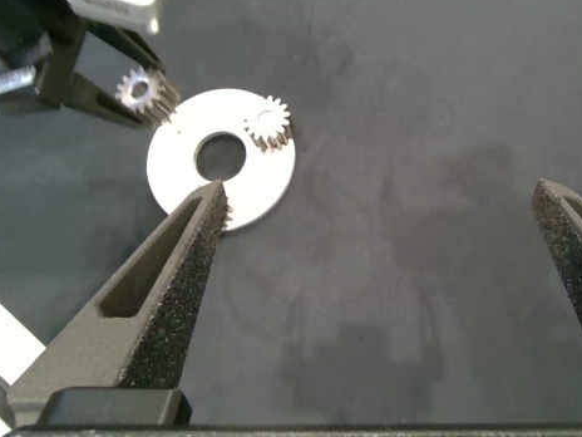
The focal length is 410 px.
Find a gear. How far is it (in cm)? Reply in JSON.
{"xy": [267, 127], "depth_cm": 36.3}
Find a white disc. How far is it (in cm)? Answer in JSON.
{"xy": [212, 114], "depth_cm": 38.9}
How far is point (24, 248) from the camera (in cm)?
37.5
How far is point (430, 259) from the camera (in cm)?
35.0
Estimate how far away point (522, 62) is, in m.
0.391
